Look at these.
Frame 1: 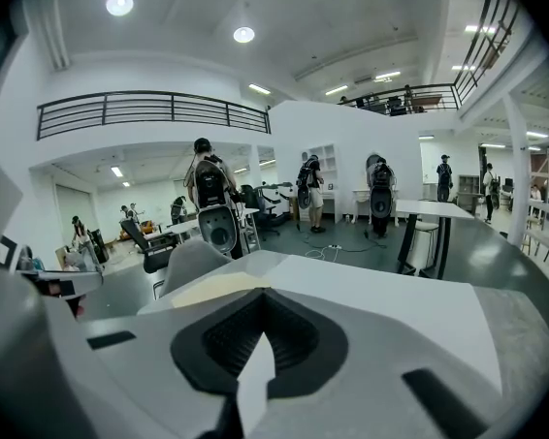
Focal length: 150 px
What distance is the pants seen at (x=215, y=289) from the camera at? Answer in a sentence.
Looking through the camera, the pants seen at (x=215, y=289) is about 0.45 m away.

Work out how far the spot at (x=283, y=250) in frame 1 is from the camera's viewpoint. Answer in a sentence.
The range from the camera to the spot at (x=283, y=250) in frame 1 is 2.39 m.

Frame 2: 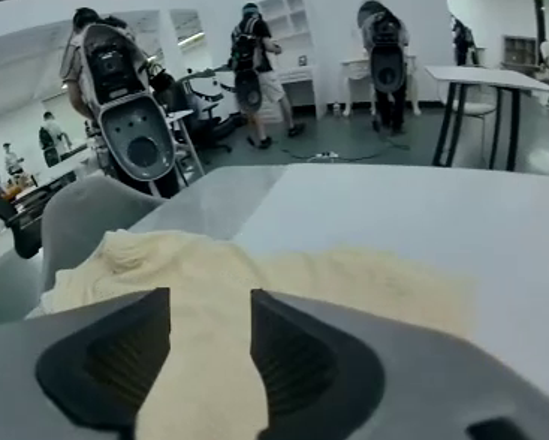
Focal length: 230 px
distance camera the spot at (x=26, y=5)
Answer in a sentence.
The distance from the camera to the spot at (x=26, y=5) is 0.82 m.

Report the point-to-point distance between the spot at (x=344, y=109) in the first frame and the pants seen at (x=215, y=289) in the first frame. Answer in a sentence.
The spot at (x=344, y=109) in the first frame and the pants seen at (x=215, y=289) in the first frame are 4.27 m apart.

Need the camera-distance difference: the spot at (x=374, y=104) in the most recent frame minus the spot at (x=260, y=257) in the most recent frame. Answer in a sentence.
The additional distance from the camera to the spot at (x=374, y=104) in the most recent frame, beyond the spot at (x=260, y=257) in the most recent frame, is 2.62 m.

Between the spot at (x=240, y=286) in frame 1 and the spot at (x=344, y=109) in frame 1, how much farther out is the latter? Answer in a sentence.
The additional distance from the camera to the spot at (x=344, y=109) in frame 1, beyond the spot at (x=240, y=286) in frame 1, is 2.43 m.

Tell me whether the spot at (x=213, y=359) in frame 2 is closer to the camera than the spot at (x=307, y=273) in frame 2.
yes

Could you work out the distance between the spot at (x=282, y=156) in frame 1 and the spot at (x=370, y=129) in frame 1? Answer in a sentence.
The spot at (x=282, y=156) in frame 1 and the spot at (x=370, y=129) in frame 1 sit about 2.54 m from each other.

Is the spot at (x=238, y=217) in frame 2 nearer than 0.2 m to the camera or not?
no

